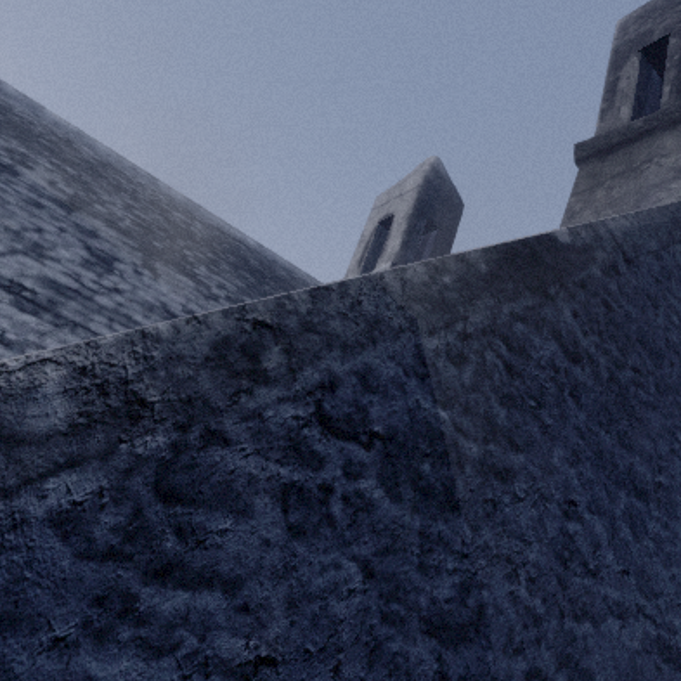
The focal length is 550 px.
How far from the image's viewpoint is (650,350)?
346cm

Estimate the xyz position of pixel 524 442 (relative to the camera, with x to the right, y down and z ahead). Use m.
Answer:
(0.88, 0.48, 2.59)

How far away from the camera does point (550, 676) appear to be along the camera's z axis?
2528mm

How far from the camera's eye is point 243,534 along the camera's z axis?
1.75 meters

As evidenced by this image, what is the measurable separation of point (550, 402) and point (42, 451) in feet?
7.23

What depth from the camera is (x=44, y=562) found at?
1.46 meters

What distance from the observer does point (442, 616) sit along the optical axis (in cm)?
219

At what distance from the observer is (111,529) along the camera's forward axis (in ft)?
5.07

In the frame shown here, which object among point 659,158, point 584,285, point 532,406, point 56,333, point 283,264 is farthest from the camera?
point 283,264

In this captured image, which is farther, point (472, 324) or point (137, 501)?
point (472, 324)

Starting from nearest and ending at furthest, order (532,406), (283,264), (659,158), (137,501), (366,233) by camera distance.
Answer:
(137,501) → (532,406) → (659,158) → (283,264) → (366,233)

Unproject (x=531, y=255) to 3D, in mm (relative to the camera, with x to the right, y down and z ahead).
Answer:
(1032, -460, 2873)

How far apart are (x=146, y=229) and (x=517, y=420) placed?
5708mm

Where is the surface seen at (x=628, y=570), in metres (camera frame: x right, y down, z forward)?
(1.59, 1.26, 3.01)

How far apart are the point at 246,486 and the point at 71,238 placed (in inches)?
187

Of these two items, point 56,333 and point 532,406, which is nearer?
point 532,406

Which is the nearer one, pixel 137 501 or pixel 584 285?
pixel 137 501

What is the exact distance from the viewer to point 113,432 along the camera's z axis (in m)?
1.57

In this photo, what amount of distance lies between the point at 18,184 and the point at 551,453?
570cm

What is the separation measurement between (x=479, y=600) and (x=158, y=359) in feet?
5.29

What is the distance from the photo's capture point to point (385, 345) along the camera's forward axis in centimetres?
215

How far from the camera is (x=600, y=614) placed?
281 cm

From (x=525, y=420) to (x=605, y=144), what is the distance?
4.28m
